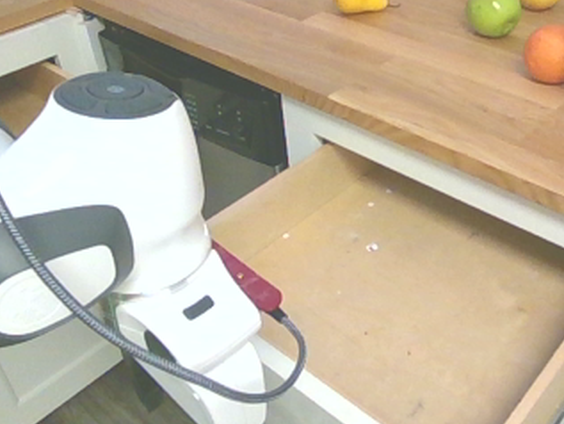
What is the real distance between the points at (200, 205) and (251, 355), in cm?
11.0
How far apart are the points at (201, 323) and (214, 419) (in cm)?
6.7
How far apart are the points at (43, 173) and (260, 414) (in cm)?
23.2
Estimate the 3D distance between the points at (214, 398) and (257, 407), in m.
0.04
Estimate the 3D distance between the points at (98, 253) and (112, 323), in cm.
10.4
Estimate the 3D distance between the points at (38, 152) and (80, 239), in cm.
5.4
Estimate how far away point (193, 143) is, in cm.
43.9
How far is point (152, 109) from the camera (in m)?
0.41
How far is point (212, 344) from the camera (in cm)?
44.9
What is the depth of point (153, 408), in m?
0.62
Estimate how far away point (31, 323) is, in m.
0.38
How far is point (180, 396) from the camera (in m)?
0.51
